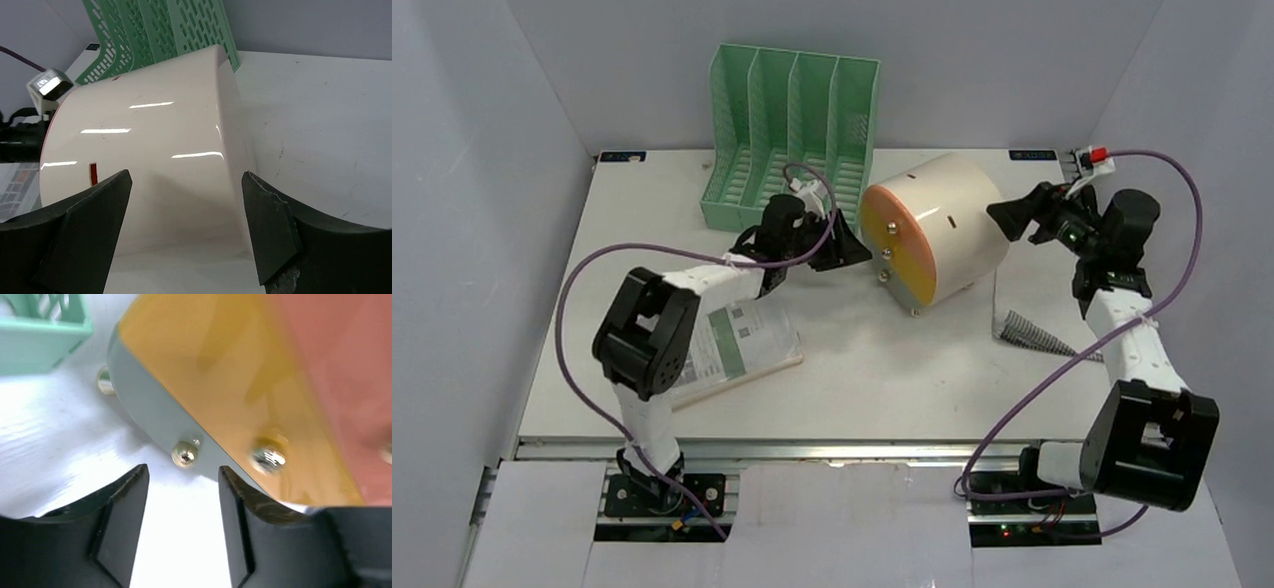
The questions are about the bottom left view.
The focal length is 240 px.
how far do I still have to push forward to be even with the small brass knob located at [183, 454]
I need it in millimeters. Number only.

39

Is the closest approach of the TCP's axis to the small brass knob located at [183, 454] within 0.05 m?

yes

